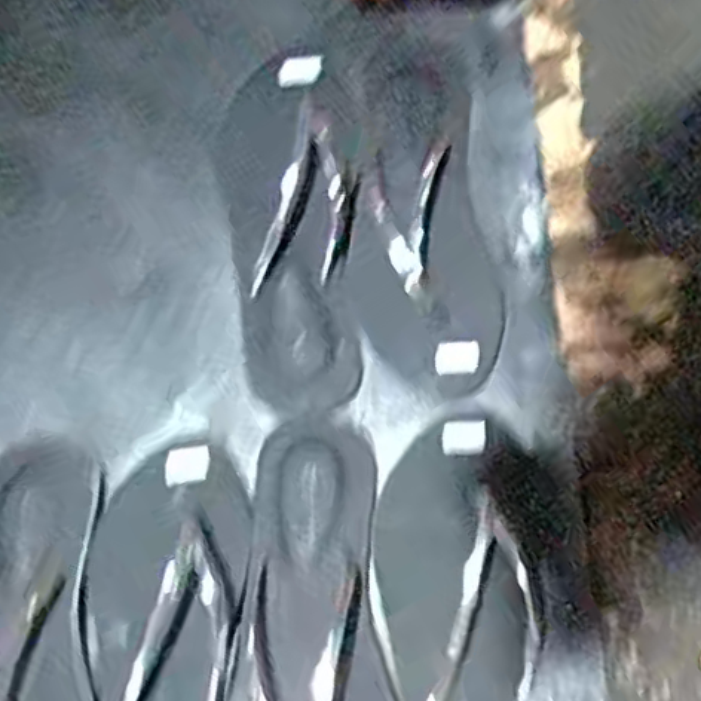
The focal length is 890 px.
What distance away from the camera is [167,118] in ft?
1.905

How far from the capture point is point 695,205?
570mm

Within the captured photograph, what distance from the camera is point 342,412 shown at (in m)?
0.556

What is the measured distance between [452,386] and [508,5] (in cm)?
26.2

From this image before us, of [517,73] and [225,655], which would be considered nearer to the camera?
[225,655]

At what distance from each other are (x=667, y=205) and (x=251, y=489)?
12.69 inches

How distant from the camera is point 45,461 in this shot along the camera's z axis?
22.54 inches

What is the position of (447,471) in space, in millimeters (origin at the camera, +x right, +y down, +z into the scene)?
(59, 73, 536)

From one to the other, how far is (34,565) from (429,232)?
32.1 cm

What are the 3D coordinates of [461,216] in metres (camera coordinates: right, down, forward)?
(0.072, -0.087, 0.574)

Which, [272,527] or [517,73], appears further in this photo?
[517,73]

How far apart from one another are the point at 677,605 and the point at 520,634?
101mm

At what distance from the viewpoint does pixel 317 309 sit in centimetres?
55.7

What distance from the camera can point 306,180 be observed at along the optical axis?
0.554 meters

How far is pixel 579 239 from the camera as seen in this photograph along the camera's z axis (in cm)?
58.1

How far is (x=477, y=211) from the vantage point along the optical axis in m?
0.577

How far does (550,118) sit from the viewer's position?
1.944 ft

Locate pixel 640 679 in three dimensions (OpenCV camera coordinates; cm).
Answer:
(16.9, 19.1, 52.0)

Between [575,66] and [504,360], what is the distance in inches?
8.33

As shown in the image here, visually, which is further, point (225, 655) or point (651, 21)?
point (651, 21)

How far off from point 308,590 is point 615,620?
18.2 cm
